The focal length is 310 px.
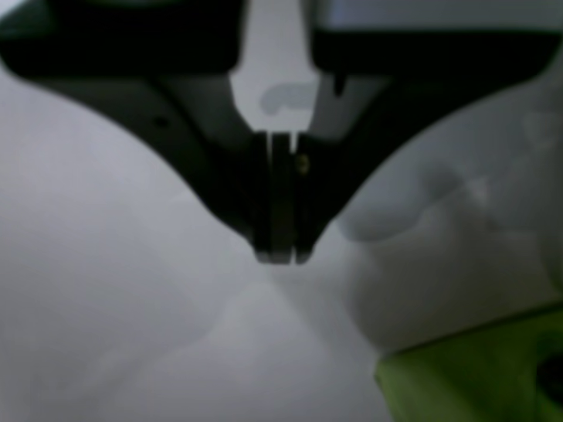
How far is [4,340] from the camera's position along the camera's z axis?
0.565ft

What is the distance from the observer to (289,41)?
16.8cm

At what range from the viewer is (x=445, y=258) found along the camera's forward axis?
0.190m

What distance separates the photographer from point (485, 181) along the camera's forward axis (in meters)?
0.187

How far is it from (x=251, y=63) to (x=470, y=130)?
5.02 inches

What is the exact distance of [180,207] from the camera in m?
0.172

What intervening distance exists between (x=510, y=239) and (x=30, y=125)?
0.894ft

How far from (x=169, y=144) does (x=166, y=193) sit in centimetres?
11.7

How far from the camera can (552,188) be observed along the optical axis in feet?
0.624

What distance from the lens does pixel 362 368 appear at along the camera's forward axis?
0.194m

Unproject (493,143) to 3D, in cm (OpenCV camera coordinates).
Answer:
(12.0, -3.8, 18.4)

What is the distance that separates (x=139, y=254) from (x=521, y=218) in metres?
0.221

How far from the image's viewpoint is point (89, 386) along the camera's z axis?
0.588ft

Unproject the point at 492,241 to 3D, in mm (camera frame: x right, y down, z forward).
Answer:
(124, 18, 191)

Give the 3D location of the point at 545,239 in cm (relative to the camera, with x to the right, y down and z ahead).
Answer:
(15.7, 1.7, 19.4)

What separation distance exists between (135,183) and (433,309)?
187 millimetres

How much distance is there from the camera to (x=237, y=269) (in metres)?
0.179

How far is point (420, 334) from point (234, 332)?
0.112m
